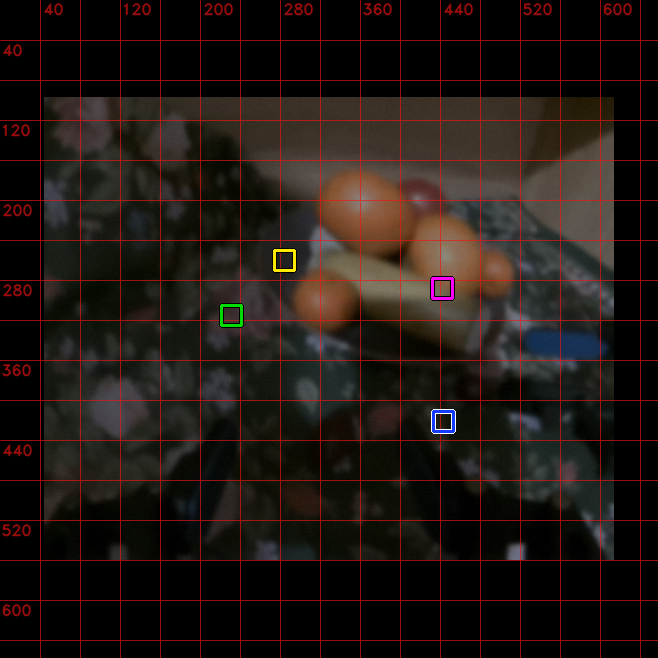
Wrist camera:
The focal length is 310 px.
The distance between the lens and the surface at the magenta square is 156 millimeters.
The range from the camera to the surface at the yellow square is 214 millimeters.
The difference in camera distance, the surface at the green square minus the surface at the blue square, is 37 millimeters.
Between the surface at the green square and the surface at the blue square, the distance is 138 millimeters.
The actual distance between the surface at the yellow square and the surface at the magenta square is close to 111 millimeters.
